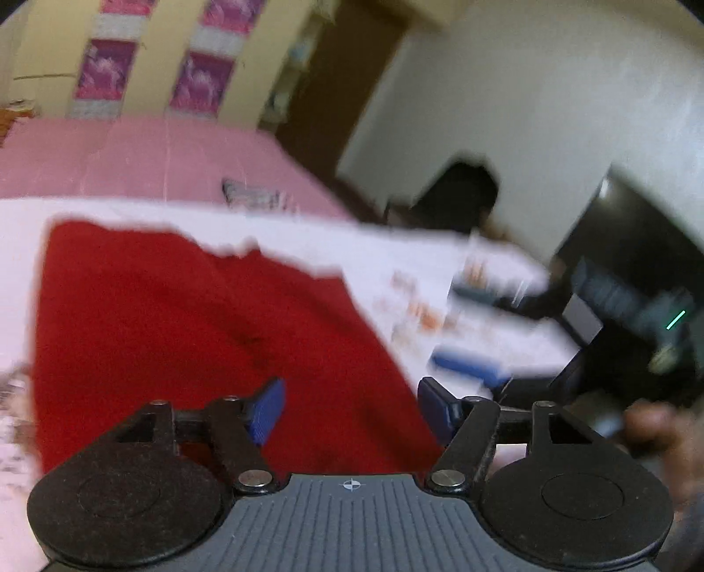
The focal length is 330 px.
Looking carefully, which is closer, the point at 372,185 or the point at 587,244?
the point at 587,244

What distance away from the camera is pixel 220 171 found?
109.6 cm

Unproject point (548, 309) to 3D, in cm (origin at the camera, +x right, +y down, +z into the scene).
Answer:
(11.3, 0.2, 16.7)

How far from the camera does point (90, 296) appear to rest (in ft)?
0.612

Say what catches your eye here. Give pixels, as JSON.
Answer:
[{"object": "red garment", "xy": [198, 330]}]

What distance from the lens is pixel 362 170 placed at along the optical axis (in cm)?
324.4

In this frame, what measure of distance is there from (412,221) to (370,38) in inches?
78.62

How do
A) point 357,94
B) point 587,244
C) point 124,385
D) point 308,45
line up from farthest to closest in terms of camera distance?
point 357,94, point 308,45, point 587,244, point 124,385

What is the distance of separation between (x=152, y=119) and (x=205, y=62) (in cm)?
72.8

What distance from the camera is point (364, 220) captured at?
9.570 feet

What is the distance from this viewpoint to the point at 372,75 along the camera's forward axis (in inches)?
108.34

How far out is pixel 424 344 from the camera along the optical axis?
1.213 feet

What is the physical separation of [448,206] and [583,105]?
1331 millimetres

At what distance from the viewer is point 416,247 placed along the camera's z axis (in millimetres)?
602

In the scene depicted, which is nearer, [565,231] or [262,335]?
[262,335]

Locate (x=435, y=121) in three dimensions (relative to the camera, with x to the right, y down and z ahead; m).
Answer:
(0.731, -1.611, 2.500)

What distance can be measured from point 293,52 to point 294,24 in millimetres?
518

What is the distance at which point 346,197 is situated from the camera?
10.553ft
